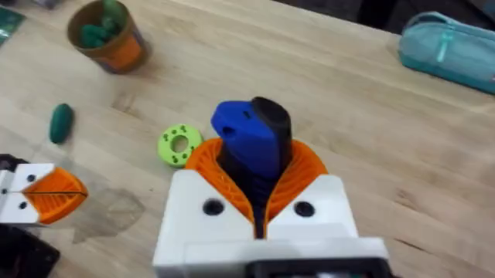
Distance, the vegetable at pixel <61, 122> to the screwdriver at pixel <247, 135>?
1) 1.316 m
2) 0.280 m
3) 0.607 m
3
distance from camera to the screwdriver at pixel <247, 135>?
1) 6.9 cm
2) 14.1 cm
2
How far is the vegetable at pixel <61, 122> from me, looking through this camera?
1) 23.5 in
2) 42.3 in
1
